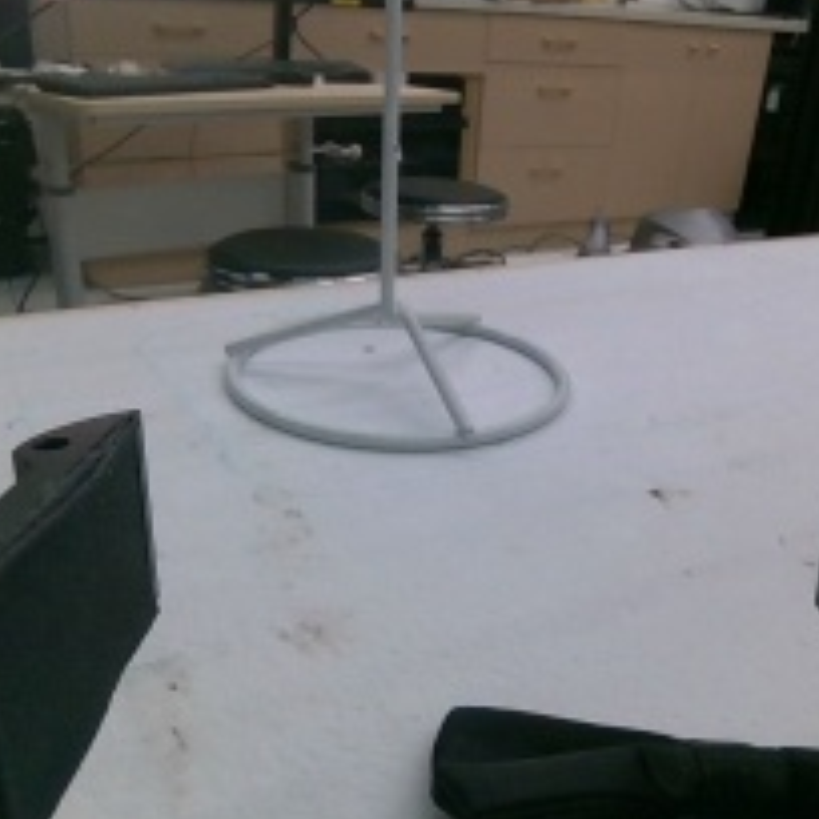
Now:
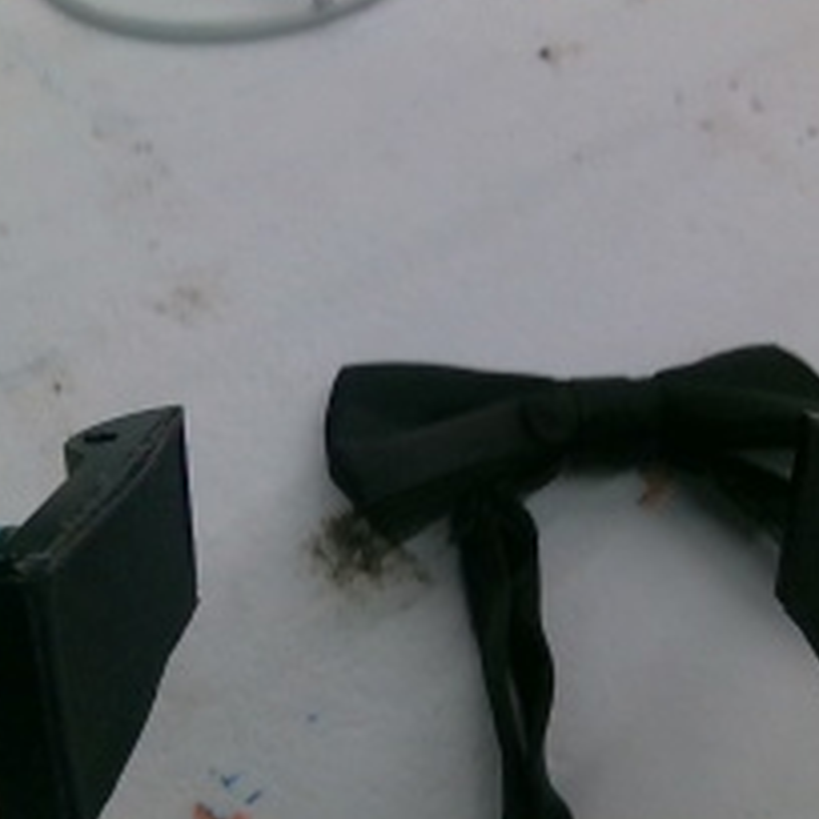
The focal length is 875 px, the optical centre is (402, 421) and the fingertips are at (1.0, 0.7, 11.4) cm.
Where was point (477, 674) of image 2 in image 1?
out of view
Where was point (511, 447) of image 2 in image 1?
[629, 786]
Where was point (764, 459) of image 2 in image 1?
out of view
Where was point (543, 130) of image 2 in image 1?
[656, 548]
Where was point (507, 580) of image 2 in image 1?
out of view
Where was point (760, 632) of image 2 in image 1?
out of view
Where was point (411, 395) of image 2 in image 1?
[523, 732]
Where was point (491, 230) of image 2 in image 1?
[605, 618]
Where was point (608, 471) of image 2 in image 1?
out of view
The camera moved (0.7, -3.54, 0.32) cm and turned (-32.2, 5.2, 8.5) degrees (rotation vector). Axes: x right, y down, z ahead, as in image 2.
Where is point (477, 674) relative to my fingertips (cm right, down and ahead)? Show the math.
Match in image 1: out of view, so can't triangulate
Depth by eye ≈ 15.0 cm
Right of the camera = (x - centre x) × depth / focal length = (477 - 402) × 15.0 / 875 = 1.3 cm
Down from the camera = (y - centre y) × depth / focal length = (674 - 421) × 15.0 / 875 = 4.3 cm
Offset = (right, down, depth) - fingertips = (1.3, 4.3, 15.0) - (1.0, 0.7, 11.4) = (0.3, 3.6, 3.6) cm
If I closed now, would that point be between the fingertips? no
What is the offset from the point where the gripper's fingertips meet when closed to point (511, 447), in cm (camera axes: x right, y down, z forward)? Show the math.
Match in image 1: (629, 786)
Lens distortion: small
Without the rotation = (629, 786) rotated by (32.2, -5.2, -8.5) degrees = (546, 244)
Shift in y = 244 - 447 = -203 px
Pixels from centre = 244 - 421 = -177 px
Depth = (focal length × move down - pixels from centre × move ahead) / shift = (875 × (-3.54) - (-177) × 0.32) / (-203) = (-3097.5 - (-56.64)) / (-203) = -3040.86 / (-203) = 15.0 cm
Right of the camera = (x - centre x) × depth / focal length = (511 - 402) × 15.0 / 875 = 1.9 cm
Down from the camera = (y - centre y) × depth / focal length = (447 - 421) × 15.0 / 875 = 0.4 cm
Offset = (right, down, depth) - fingertips = (1.9, 0.4, 15.0) - (1.0, 0.7, 11.4) = (0.9, -0.3, 3.6) cm
If I closed now, would that point be between the fingertips? no
